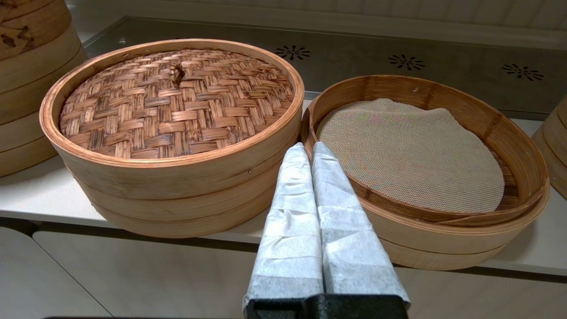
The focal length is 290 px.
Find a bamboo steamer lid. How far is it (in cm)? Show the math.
Location: (170, 118)
Edges: (48, 138), (297, 138)
Size in the image = 297 - 48 = 249 px
Actual size ≈ 22.4 cm
Depth = focal length * actual size / size in the image = 290 * 22.4 / 249 = 26.1 cm
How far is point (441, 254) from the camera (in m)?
0.267
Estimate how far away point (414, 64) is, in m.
0.636
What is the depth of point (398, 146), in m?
0.360
